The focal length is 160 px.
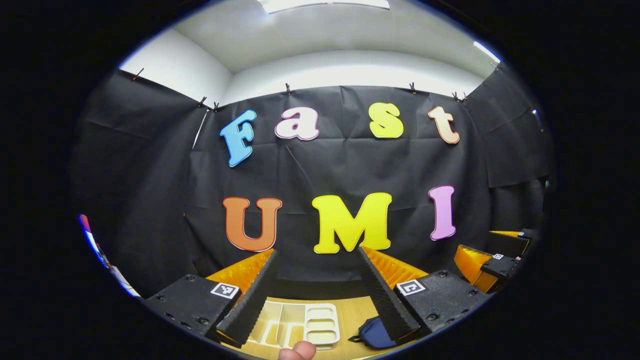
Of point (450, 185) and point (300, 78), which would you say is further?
point (300, 78)

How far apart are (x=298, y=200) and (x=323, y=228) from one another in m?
0.15

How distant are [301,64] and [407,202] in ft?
5.01

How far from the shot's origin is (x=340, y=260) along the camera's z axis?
56.7 cm

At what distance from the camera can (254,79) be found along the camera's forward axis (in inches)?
45.48

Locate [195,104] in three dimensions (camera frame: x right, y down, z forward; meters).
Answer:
(-0.744, -0.532, 0.641)

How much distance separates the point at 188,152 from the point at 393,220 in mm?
1047

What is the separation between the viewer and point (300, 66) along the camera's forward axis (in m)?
1.10

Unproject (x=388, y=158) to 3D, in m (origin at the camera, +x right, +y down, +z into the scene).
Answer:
(0.272, -0.101, 0.577)

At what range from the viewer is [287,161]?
2.012 feet

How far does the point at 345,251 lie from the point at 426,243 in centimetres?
34.9

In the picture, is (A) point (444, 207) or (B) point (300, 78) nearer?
(A) point (444, 207)

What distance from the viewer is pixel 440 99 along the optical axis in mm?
550

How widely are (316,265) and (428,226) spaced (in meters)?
0.49

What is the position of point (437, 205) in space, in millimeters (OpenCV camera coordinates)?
(487, 112, 519)

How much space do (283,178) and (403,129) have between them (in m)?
0.56

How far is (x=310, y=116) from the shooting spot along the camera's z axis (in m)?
0.63

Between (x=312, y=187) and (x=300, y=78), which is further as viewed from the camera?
(x=300, y=78)

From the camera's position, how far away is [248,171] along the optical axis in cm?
61.7

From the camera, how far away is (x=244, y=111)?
640 millimetres

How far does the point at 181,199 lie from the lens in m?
0.60
